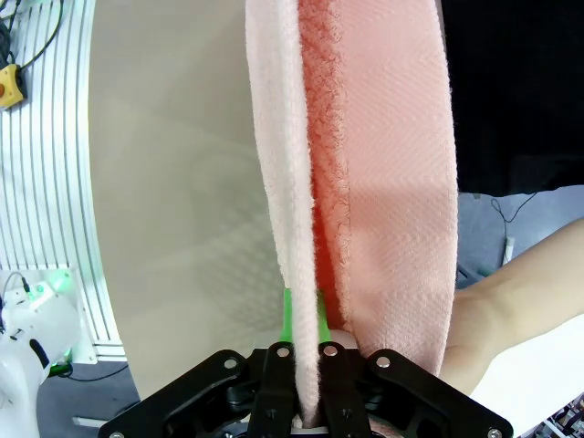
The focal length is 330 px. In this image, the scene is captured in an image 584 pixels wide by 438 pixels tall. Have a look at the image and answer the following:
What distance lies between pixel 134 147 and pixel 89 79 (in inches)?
5.38

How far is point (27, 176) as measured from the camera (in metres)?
0.530

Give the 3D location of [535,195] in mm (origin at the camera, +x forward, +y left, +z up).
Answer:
(1746, -1582, 192)

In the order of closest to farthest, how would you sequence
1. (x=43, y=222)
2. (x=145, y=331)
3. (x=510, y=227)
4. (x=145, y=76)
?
(x=145, y=76)
(x=145, y=331)
(x=43, y=222)
(x=510, y=227)

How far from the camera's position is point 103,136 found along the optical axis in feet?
1.401

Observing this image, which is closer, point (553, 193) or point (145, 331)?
point (145, 331)

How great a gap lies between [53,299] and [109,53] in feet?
1.652

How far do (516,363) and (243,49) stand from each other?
1018mm

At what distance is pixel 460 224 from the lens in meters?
1.681

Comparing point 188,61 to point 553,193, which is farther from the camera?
point 553,193

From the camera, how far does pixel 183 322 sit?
1.695ft

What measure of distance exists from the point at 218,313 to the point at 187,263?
0.100 m

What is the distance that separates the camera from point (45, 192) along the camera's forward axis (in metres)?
0.546

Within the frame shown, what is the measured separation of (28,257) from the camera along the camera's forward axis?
0.564 meters

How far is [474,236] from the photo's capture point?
1.718 m

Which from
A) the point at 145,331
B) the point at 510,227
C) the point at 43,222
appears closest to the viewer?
the point at 145,331

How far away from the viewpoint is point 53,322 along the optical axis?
0.520 meters

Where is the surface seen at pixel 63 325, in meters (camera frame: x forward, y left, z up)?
(0.550, 0.482, -0.210)

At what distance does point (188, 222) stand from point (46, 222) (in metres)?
0.370

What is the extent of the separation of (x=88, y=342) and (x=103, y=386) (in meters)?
1.216

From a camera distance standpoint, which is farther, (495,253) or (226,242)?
(495,253)

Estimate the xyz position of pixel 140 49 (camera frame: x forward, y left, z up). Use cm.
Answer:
(40.8, 22.8, 26.2)

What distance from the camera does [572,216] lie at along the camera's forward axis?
187.5cm
